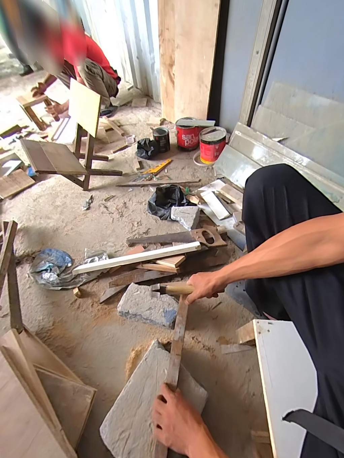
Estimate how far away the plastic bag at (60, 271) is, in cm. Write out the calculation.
Edge pixels: (29, 268), (103, 271)
Physical size ≈ 31.5 cm
Apparent size = √((103 - 29)² + (271 - 268)²) = 74 px
Focal length ≈ 190 px
Distance from the camera = focal length × physical size / apparent size = 190 × 31.5 / 74 = 80.9 cm
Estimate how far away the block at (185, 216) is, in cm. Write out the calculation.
Edge pixels: (170, 217), (199, 217)
Physical size ≈ 13.4 cm
Apparent size = 199 - 170 = 29 px
Distance from the camera = focal length × physical size / apparent size = 190 × 13.4 / 29 = 87.8 cm
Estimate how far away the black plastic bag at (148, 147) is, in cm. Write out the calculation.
Edge pixels: (135, 152), (158, 152)
Physical size ≈ 14.8 cm
Apparent size = 158 - 135 = 23 px
Distance from the camera = focal length × physical size / apparent size = 190 × 14.8 / 23 = 122.3 cm
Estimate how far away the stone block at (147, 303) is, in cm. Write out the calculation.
Edge pixels: (121, 298), (177, 311)
Physical size ≈ 20.5 cm
Apparent size = √((177 - 121)² + (311 - 298)²) = 57 px
Distance from the camera = focal length × physical size / apparent size = 190 × 20.5 / 57 = 68.3 cm
